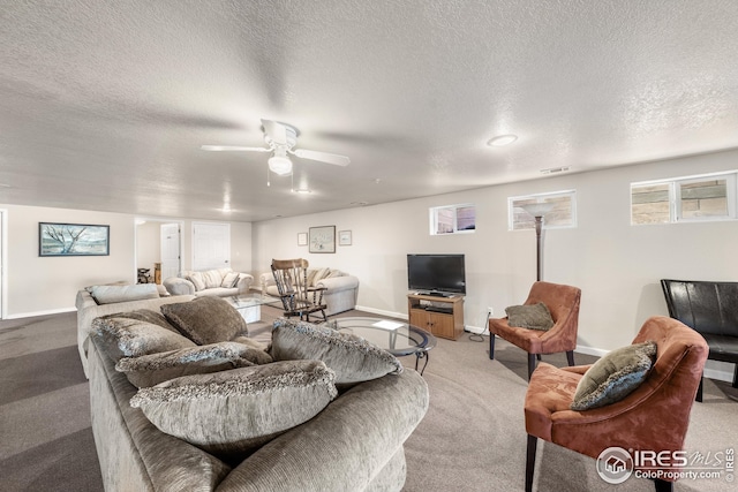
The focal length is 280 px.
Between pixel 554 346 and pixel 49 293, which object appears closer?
pixel 554 346

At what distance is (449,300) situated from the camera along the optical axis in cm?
392

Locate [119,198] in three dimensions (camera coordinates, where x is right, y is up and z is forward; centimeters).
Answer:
(-410, 78, 455)

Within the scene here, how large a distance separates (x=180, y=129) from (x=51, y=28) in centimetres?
93

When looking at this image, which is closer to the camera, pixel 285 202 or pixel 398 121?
pixel 398 121

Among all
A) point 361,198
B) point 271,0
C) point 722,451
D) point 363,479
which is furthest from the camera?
point 361,198

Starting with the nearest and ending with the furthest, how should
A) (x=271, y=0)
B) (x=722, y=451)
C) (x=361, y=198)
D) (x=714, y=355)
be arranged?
(x=271, y=0) → (x=722, y=451) → (x=714, y=355) → (x=361, y=198)

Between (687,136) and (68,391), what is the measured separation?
19.0ft

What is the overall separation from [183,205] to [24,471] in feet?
15.0

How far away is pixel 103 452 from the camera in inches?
53.0

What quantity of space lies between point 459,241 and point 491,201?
772 millimetres

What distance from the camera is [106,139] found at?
2182 millimetres

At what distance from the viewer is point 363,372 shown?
107 centimetres

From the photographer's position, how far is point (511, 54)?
1.28 m

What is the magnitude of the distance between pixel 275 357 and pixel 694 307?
3760 millimetres

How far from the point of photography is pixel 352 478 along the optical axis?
2.57 feet

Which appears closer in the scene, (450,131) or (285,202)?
(450,131)

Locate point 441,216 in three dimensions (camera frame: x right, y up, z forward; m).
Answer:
(1.24, 0.51, 4.76)

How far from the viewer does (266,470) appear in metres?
0.67

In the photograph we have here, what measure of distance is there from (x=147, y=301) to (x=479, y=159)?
3.70 meters

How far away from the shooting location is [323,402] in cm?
90

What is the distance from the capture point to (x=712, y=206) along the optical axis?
2793mm

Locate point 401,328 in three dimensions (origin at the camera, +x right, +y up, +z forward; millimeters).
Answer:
(354, -894, 2982)
